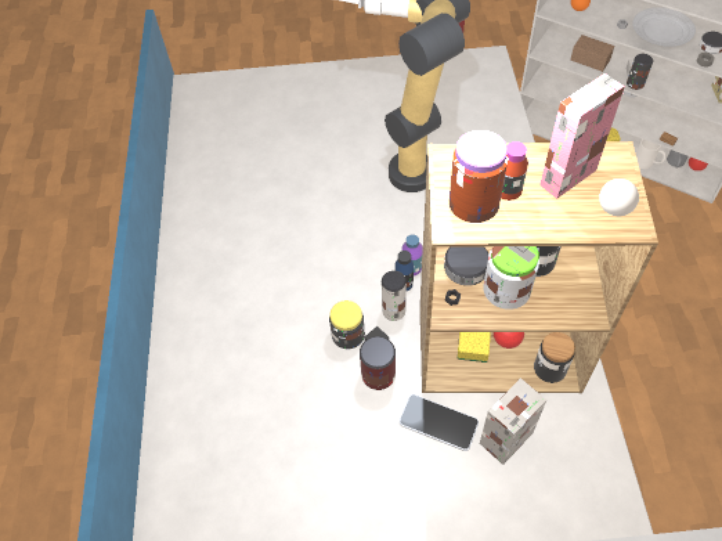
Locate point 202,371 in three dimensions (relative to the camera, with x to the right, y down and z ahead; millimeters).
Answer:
(-346, 220, 1604)

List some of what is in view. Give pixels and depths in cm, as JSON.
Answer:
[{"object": "can", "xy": [378, 363], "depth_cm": 147.6}, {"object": "box", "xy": [580, 134], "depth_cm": 103.0}, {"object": "jar", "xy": [477, 176], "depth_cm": 102.5}]

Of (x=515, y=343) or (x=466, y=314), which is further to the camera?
(x=515, y=343)

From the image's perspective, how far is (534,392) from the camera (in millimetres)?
1365

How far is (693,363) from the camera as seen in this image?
252.7 centimetres

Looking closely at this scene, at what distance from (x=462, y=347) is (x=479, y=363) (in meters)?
0.057

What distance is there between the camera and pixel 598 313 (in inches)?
52.36

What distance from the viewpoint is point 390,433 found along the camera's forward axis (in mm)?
1509

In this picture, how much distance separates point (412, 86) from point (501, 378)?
2.140 feet

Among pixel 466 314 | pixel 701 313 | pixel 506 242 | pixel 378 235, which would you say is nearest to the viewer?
pixel 506 242

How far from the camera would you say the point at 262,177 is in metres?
1.903

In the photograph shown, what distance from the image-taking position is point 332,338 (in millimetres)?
1615

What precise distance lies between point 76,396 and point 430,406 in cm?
153.5

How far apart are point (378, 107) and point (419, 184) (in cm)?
32.7

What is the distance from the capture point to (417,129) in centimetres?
168.0

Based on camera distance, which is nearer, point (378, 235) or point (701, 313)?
point (378, 235)

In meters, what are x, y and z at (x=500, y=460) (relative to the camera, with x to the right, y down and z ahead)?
(0.276, 0.375, 1.459)

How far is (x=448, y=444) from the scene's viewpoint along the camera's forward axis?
4.882ft
